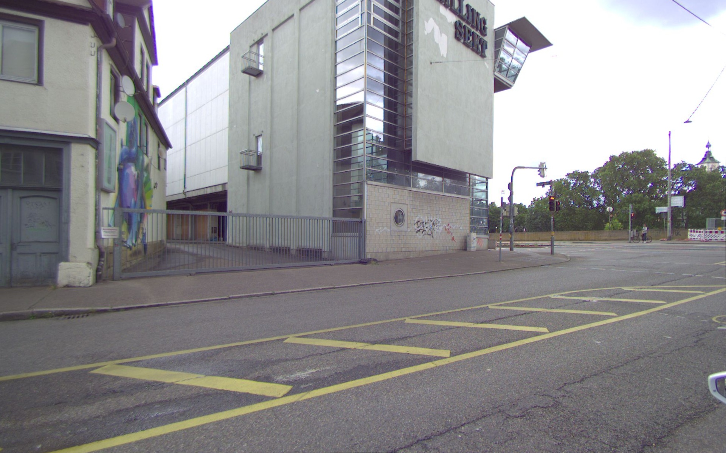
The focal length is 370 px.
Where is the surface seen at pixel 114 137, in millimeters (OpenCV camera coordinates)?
(-8226, -2883, 12158)

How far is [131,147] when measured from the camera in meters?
14.8

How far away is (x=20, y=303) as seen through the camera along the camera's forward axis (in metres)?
7.07

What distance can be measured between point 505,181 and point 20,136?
25205mm

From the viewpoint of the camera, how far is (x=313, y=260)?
1534cm

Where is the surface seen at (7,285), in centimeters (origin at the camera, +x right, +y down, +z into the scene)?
(-846, 129, 879)

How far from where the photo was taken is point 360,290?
30.1 ft

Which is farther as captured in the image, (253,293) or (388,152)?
(388,152)

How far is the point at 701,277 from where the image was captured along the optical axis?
34.3 feet

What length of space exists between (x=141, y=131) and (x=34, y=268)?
9.55m

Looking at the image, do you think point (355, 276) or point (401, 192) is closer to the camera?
point (355, 276)

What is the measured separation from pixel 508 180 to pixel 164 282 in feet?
75.7

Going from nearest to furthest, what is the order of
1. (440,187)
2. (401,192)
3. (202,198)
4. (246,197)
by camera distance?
1. (401,192)
2. (440,187)
3. (246,197)
4. (202,198)

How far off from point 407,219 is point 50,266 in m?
14.7

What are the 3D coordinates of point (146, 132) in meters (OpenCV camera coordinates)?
(-10.65, -4.54, 18.11)

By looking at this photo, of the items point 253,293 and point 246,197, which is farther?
point 246,197

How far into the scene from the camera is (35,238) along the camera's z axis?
30.4 feet

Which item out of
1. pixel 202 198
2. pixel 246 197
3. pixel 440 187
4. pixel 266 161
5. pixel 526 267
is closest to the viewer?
pixel 526 267

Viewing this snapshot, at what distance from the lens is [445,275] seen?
1218 cm

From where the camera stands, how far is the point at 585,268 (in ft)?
42.5

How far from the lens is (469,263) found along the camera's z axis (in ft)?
51.8

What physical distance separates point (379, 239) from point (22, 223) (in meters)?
13.0

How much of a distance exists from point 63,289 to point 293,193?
44.0 feet
